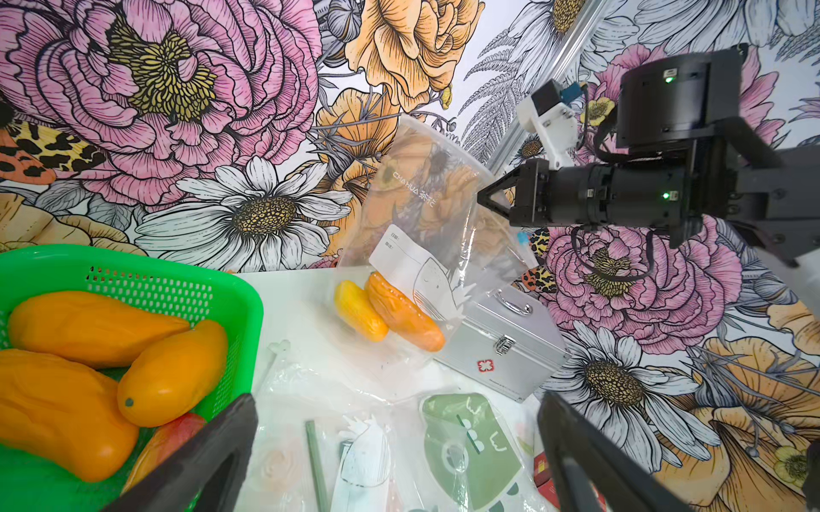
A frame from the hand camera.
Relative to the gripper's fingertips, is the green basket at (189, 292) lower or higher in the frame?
higher

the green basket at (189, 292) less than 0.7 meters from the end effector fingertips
yes

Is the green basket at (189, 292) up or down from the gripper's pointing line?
down

